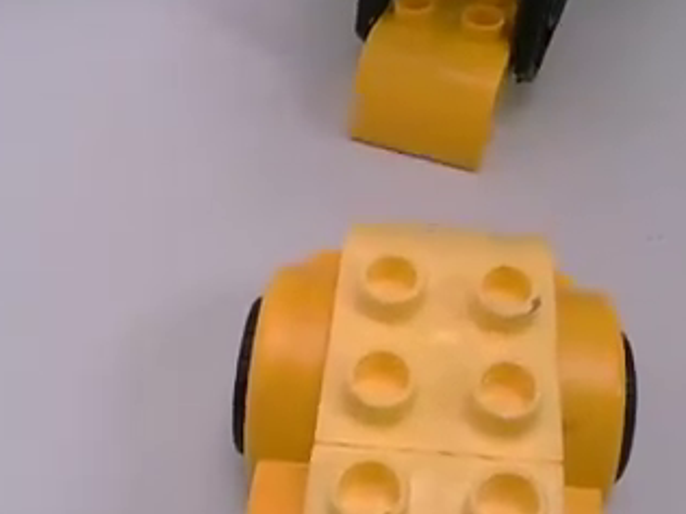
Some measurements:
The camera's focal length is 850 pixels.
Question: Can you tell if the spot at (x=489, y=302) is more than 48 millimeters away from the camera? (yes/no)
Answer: yes

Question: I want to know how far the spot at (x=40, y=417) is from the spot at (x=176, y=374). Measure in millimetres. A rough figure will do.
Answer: approximately 25 millimeters

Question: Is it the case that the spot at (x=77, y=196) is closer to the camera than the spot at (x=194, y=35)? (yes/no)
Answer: yes

